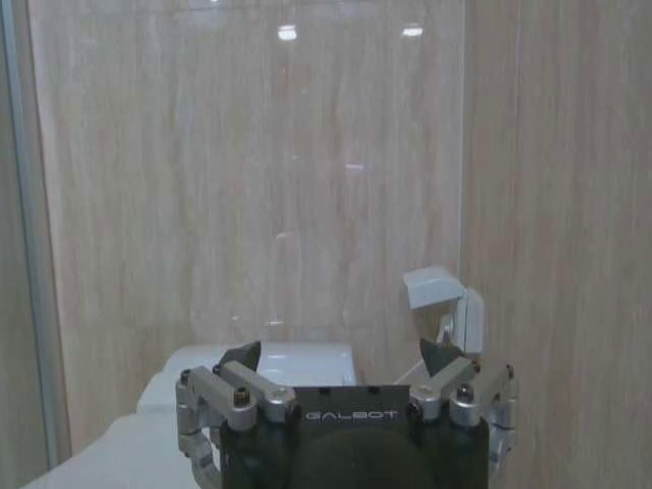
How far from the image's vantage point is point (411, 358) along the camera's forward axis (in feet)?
2.713

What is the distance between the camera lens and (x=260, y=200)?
0.826 metres

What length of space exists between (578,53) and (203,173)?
0.752 metres

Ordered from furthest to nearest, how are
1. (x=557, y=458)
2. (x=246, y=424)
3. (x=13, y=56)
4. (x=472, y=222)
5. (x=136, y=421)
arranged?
(x=13, y=56) > (x=472, y=222) > (x=136, y=421) > (x=557, y=458) > (x=246, y=424)

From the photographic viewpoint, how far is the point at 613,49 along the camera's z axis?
1.150 feet

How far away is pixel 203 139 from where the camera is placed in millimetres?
821

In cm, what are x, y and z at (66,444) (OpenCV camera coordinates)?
(-73.2, 42.2, 92.1)

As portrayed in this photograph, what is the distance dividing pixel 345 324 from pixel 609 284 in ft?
1.849

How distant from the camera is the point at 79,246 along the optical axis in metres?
0.864

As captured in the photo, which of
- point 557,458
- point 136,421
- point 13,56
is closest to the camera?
point 557,458

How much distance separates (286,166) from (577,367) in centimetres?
63.8

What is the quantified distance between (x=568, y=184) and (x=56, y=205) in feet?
3.611

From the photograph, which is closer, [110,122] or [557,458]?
[557,458]

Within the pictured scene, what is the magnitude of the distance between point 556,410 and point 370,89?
1.991 ft

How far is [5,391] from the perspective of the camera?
82.2 cm

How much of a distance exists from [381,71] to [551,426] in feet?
2.072

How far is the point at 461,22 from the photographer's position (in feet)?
2.572

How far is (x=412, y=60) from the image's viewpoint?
0.786m

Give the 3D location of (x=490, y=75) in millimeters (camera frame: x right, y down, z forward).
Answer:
(326, -251, 648)

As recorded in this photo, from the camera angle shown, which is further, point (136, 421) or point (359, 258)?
point (359, 258)

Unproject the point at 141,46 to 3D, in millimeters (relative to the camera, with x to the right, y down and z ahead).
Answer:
(-450, -363, 810)

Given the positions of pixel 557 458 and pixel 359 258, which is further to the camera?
pixel 359 258

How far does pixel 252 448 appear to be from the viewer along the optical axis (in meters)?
0.126
